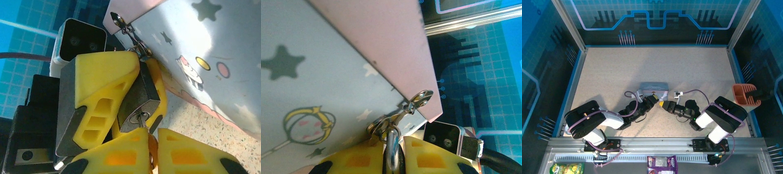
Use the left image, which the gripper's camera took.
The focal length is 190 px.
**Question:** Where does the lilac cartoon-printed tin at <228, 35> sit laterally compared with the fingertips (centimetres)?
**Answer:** right 2.0 centimetres

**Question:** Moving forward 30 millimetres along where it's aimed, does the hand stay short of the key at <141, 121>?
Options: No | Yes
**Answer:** No

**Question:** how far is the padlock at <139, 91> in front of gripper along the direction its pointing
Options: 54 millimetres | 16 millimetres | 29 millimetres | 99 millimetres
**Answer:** 16 millimetres

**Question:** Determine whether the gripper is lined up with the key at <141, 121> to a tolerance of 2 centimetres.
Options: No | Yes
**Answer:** Yes

